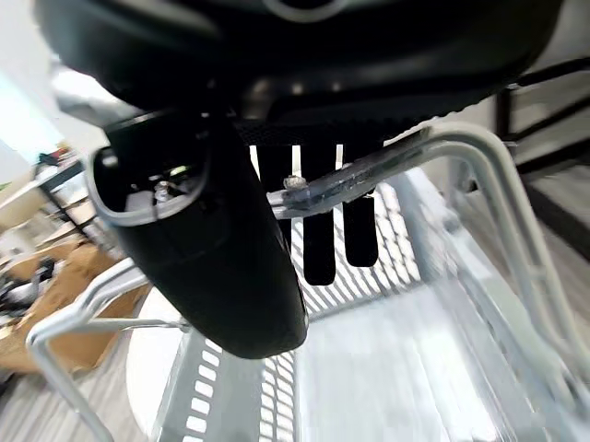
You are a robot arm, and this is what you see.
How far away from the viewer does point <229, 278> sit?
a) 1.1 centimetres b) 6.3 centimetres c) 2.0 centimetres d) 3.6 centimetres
b
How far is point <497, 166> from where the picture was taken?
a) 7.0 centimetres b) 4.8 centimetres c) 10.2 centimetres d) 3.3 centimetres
c
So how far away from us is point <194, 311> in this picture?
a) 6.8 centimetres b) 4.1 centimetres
a
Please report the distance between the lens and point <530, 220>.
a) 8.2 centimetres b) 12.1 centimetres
b
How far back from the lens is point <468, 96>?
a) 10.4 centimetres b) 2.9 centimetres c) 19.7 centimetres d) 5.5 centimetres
d
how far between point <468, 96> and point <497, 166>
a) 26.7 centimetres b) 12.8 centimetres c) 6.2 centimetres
c
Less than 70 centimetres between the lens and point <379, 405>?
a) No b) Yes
b
